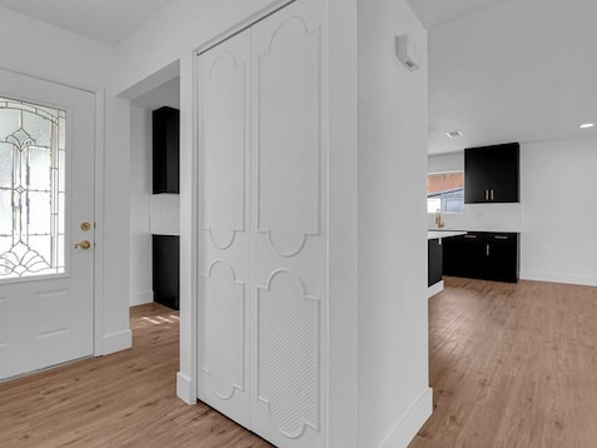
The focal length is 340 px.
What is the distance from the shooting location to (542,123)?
18.2 ft

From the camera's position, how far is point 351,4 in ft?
4.58

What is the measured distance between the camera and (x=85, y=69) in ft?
8.89

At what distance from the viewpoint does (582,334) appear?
377 centimetres

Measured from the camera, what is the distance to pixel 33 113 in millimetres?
2426

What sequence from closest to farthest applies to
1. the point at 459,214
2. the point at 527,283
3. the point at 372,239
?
the point at 372,239 < the point at 527,283 < the point at 459,214

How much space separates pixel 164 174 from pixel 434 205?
643cm

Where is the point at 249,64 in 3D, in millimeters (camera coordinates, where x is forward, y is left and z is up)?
(1836, 276, 876)

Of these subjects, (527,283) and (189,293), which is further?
(527,283)

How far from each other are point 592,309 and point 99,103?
633cm

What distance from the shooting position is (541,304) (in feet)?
16.6

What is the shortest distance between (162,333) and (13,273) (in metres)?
1.49

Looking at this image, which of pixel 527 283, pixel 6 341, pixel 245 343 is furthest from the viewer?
pixel 527 283

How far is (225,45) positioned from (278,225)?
115 centimetres

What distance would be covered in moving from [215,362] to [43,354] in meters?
1.54

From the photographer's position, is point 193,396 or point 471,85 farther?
point 471,85

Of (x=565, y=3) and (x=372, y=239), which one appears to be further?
(x=565, y=3)

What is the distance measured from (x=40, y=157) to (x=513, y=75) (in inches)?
174

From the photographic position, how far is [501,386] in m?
2.56

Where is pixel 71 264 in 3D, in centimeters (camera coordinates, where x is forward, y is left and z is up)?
(264, 187, -34)

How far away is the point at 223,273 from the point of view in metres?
2.01

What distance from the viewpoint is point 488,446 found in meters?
1.88

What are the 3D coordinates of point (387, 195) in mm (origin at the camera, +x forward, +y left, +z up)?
(1666, -416, 135)
